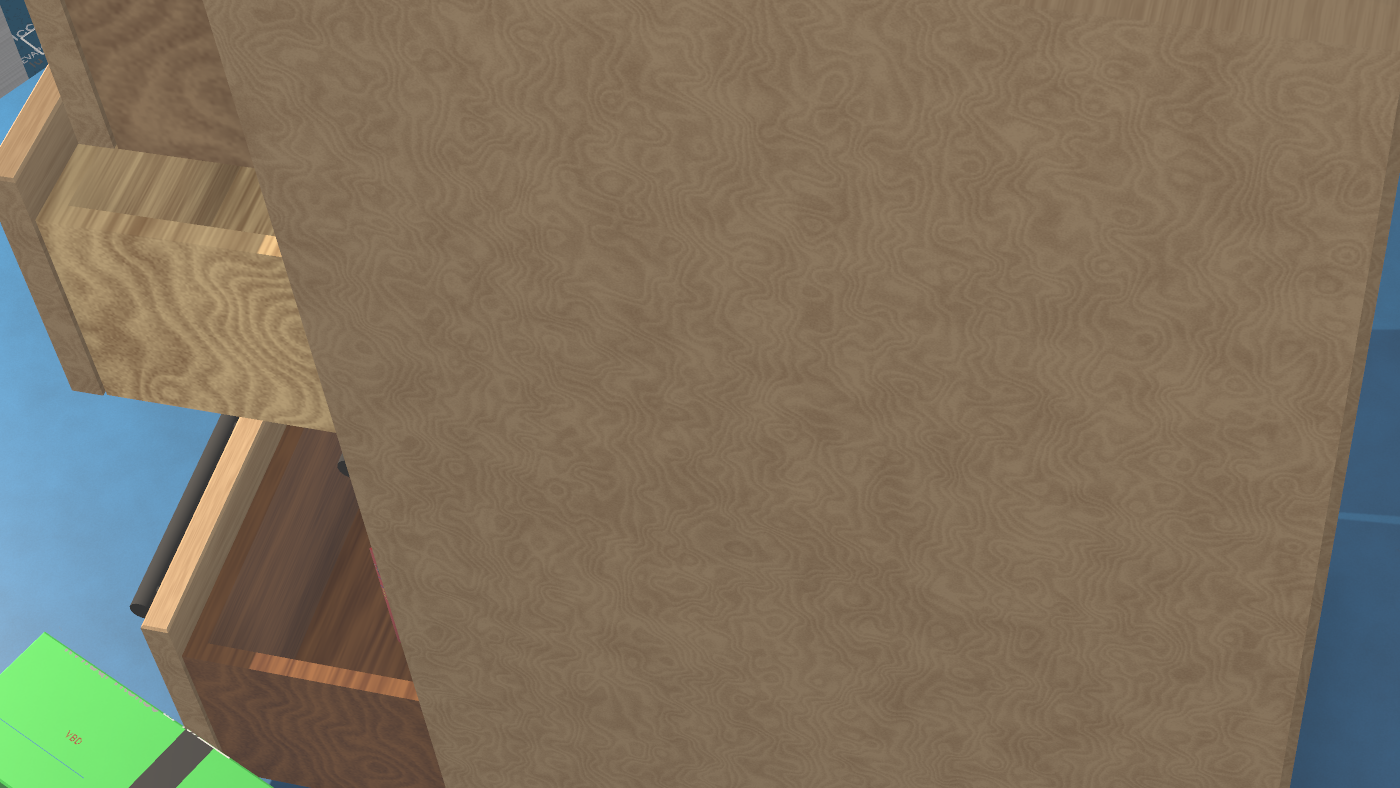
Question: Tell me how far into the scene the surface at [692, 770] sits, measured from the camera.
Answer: Roughly 953 mm.

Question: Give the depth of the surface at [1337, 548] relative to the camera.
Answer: Roughly 1167 mm.

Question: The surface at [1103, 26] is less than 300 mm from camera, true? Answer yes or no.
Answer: No.

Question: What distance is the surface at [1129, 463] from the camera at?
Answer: Roughly 748 mm.

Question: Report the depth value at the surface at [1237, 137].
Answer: Roughly 638 mm.

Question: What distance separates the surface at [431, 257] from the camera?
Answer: Roughly 758 mm.

